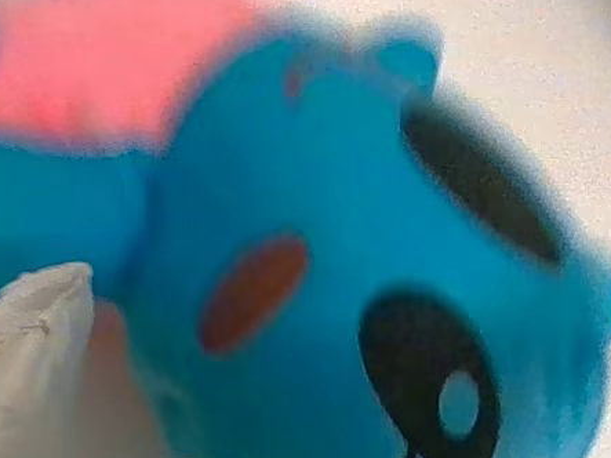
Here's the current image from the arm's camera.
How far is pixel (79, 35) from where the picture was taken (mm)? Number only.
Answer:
177
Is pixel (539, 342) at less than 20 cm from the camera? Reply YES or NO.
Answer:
YES.
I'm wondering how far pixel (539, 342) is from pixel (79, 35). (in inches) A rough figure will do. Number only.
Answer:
4
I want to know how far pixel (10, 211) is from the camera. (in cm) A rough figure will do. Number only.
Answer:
15
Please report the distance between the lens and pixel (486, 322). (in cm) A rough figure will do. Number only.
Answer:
14
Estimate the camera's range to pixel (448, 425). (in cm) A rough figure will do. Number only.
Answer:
13
